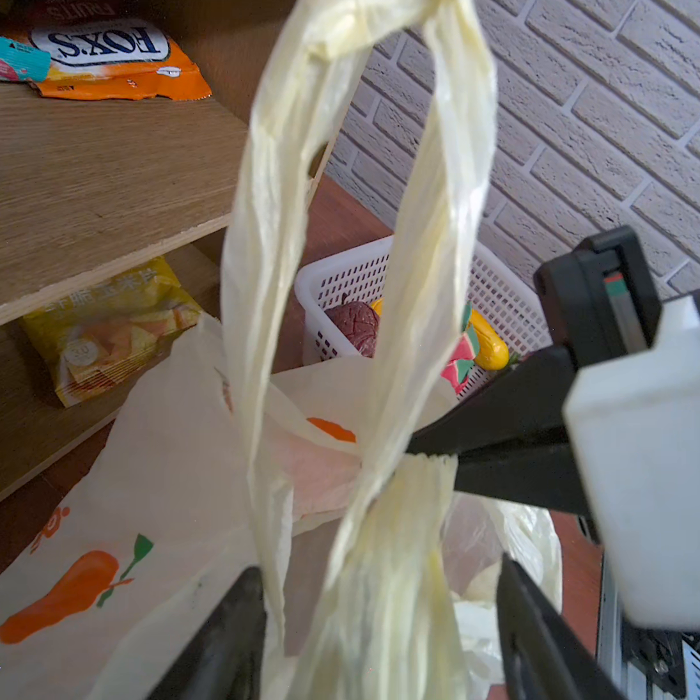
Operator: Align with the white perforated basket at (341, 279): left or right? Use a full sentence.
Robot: To bring the tool in line with the white perforated basket at (341, 279), nudge it left.
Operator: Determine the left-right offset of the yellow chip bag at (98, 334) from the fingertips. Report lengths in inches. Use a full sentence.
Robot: Measured sideways from the fingers, the position of the yellow chip bag at (98, 334) is 8.5 in left.
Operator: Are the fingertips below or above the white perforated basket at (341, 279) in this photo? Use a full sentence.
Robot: The fingertips appear below the white perforated basket at (341, 279) in the photo.
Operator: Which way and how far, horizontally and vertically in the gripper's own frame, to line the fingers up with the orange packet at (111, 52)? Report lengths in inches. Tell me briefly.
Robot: You'd move 7.6 in left and 4.7 in up.
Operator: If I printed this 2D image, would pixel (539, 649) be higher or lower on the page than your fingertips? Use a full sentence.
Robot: In the 2D image, pixel (539, 649) appears lower than the fingertips.
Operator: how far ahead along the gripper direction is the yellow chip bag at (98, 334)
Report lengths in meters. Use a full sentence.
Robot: The along-axis distance from the fingertips to the yellow chip bag at (98, 334) works out to 0.241 m.
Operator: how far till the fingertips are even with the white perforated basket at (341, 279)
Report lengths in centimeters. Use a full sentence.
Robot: Looking down the gripper's axis, the fingertips are behind the white perforated basket at (341, 279) by 37.3 cm.
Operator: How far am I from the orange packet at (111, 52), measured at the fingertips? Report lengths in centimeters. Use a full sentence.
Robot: Distance from the claw tips to the orange packet at (111, 52) is estimated at 38.4 cm.
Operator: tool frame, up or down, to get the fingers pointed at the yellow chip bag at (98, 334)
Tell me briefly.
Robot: Go down.
